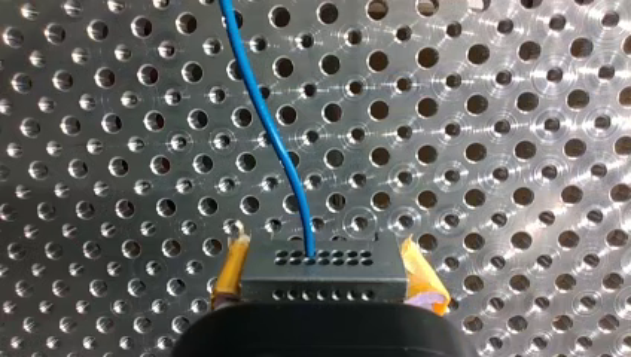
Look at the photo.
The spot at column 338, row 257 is 3.6 inches above the table.
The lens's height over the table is 7.7 inches.
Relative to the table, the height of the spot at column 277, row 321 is 4.9 inches.
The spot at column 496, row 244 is 0.0 inches above the table.
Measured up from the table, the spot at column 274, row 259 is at 3.7 inches.
